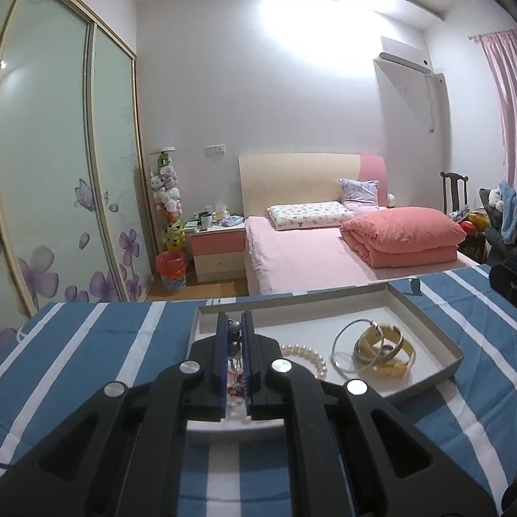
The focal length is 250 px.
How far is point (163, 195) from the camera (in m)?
1.96
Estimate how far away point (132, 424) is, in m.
0.06
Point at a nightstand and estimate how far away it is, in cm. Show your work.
Pixel: (218, 246)
Endpoints: (214, 225), (220, 279)
Size in the image = sqrt((220 - 214)**2 + (279 - 225)**2) = 54 px
Physical size ~ 46.4 cm
Distance from the camera = focal length * physical size / size in the image = 250 * 46.4 / 54 = 214.8 cm
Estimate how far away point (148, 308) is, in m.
0.43
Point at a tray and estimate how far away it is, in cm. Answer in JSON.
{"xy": [311, 320], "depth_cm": 35.2}
